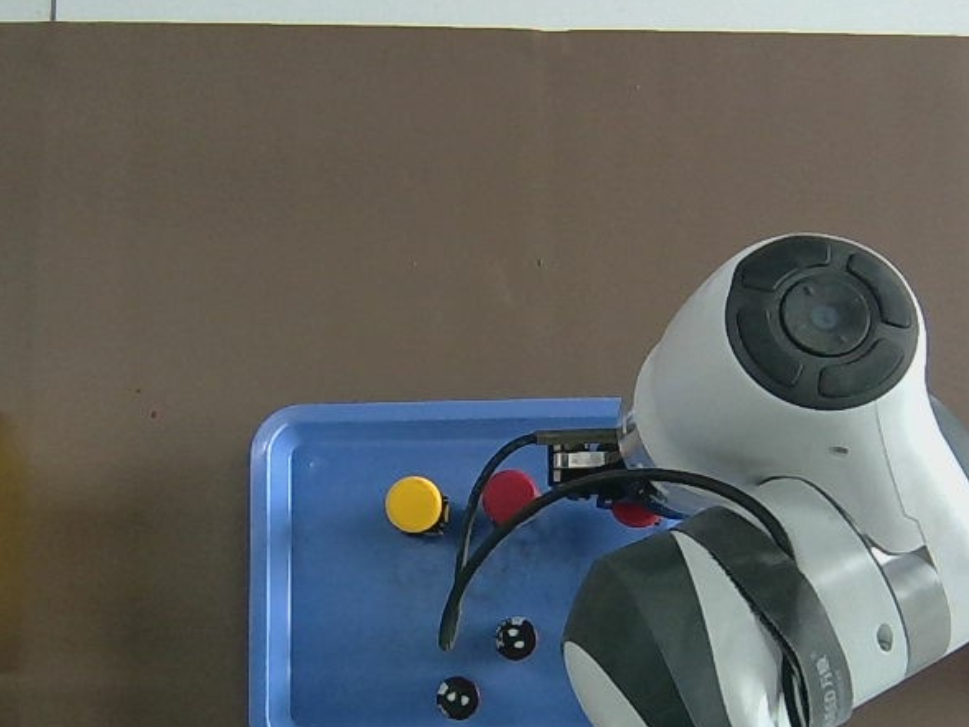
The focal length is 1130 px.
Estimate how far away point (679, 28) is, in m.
0.898
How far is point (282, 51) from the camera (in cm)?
89.1
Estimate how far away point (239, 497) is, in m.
0.852
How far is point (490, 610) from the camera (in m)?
0.848
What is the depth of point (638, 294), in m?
0.877
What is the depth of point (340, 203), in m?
0.883
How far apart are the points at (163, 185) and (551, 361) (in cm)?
33.4
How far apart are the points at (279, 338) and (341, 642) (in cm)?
24.0
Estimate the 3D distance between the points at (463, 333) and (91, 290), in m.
0.291
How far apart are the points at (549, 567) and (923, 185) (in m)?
0.420
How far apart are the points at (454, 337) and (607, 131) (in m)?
0.204
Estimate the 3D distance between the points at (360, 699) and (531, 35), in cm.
53.8
